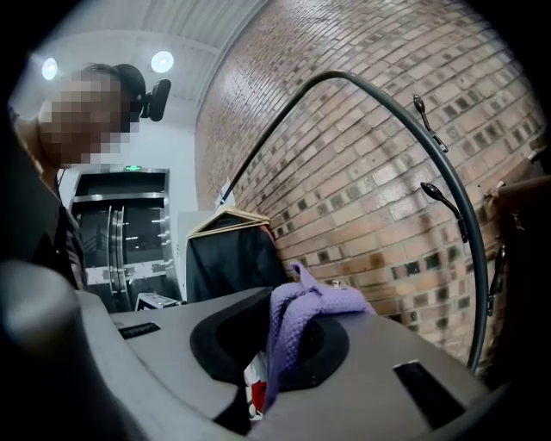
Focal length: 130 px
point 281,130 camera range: 0.66 m
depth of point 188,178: 2.42 m
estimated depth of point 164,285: 1.57 m
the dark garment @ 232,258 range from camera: 0.62 m
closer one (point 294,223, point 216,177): point 294,223
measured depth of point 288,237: 0.67 m
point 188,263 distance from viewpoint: 0.57 m
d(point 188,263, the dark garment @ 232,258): 0.23 m
